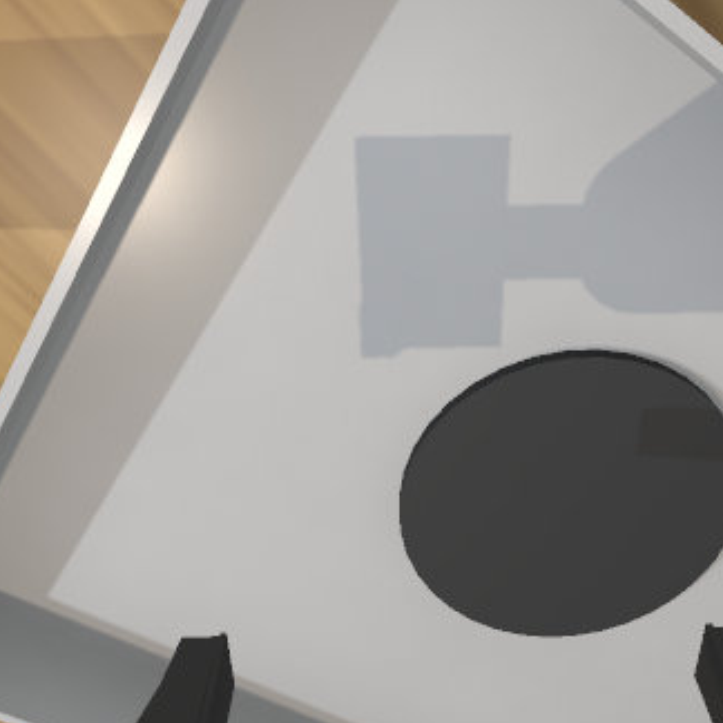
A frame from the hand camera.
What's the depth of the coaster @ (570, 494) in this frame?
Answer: 22.1cm.
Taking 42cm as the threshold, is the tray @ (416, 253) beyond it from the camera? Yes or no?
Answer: No.
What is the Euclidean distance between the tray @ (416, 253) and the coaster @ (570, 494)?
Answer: 7.3cm.
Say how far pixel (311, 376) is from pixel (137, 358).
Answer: 4.0cm.
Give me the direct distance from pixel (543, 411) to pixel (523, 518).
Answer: 3.2cm.
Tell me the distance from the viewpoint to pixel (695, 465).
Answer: 21.6cm.
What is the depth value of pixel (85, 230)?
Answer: 16.5cm.
